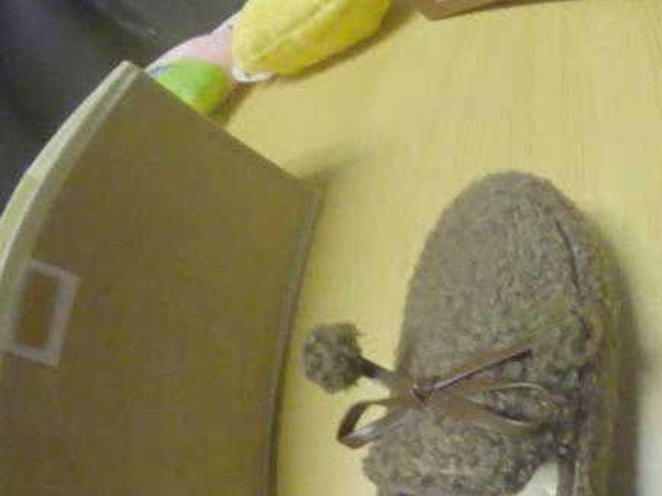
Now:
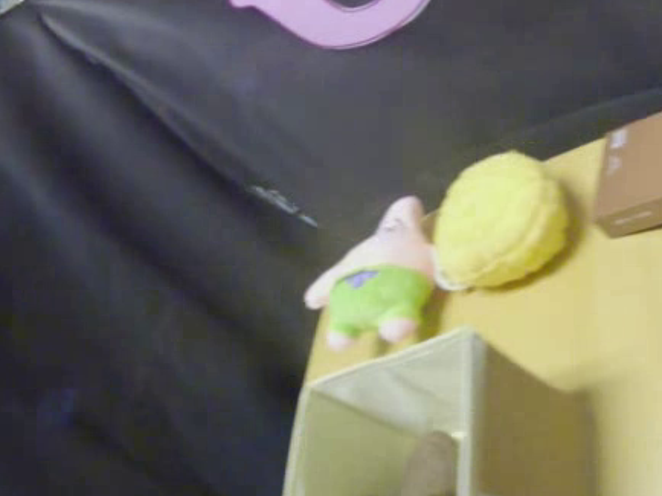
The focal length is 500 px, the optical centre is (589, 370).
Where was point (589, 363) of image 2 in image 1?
[342, 144]
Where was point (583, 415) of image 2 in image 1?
[310, 204]
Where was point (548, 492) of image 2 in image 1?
[191, 296]
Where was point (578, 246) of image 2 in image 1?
[393, 30]
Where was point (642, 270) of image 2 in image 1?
[450, 50]
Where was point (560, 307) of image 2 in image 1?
[342, 89]
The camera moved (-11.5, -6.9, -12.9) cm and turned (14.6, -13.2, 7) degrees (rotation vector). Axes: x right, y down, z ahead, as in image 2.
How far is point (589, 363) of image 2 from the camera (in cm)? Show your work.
In image 1: (342, 144)
Lens distortion: too large to triangulate
Depth by eye ≈ 47.9 cm
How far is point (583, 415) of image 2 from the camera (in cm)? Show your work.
In image 1: (310, 204)
Lens distortion: too large to triangulate
Depth by eye ≈ 44.9 cm
